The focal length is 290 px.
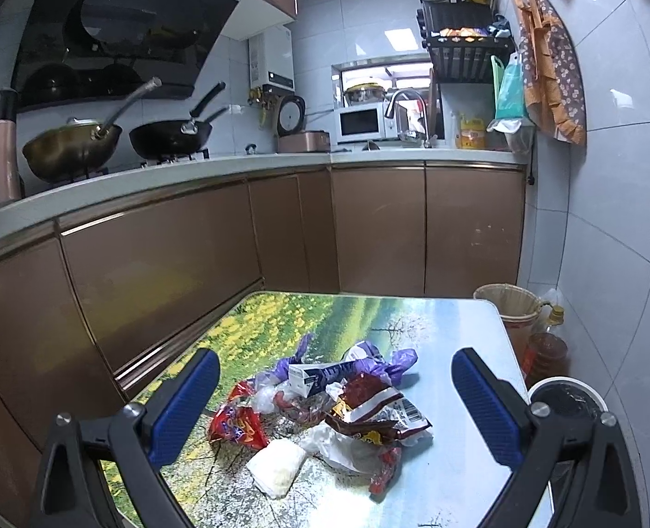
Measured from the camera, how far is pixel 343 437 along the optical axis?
0.245 meters

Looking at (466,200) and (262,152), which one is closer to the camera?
(466,200)

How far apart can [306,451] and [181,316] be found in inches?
19.10

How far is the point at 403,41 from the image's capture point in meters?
1.391

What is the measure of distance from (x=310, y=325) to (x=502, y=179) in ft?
3.324

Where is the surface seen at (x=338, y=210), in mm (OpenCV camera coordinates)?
(64, -261, 1370)

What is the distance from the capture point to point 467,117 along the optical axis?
137.8 centimetres

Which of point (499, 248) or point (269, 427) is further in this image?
point (499, 248)

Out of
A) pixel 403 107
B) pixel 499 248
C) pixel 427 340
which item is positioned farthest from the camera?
pixel 403 107

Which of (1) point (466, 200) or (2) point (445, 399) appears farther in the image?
(1) point (466, 200)

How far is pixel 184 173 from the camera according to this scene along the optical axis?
0.583 metres

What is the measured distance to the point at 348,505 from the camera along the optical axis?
205 millimetres

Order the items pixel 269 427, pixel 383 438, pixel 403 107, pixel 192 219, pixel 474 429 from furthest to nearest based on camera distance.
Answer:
pixel 403 107, pixel 192 219, pixel 269 427, pixel 474 429, pixel 383 438

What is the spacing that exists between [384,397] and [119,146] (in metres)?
1.238

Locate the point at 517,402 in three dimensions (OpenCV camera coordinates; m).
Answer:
(0.059, 0.043, 0.064)

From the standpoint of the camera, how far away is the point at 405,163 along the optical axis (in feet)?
3.801

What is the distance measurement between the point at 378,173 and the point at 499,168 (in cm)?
55.0

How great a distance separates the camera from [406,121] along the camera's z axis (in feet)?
5.206

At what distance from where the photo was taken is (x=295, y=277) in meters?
1.111

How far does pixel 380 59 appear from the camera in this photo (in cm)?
153.2

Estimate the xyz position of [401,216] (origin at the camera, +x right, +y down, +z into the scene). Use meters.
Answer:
(0.348, -0.217, 1.249)

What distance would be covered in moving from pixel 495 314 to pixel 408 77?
1796mm

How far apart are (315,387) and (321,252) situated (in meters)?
0.989
